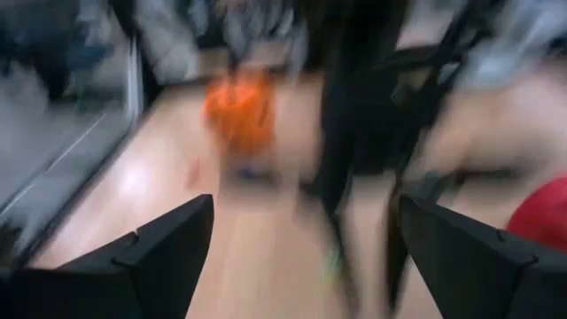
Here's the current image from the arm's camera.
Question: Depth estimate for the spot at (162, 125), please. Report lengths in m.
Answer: 0.472 meters.

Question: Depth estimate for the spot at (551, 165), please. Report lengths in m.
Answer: 0.273 meters.

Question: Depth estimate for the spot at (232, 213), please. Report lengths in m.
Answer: 0.302 meters.

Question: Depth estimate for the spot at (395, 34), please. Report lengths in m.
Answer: 0.110 meters.

